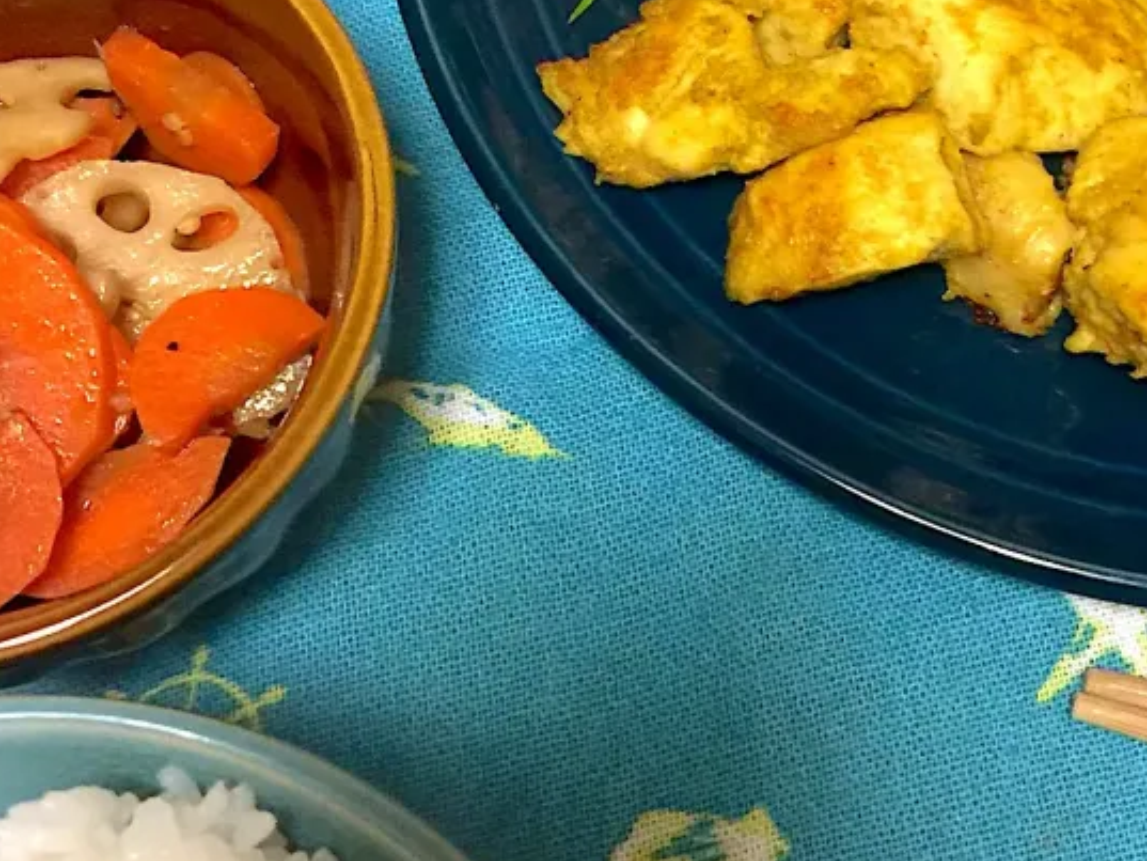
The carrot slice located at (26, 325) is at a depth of 37 centimeters.
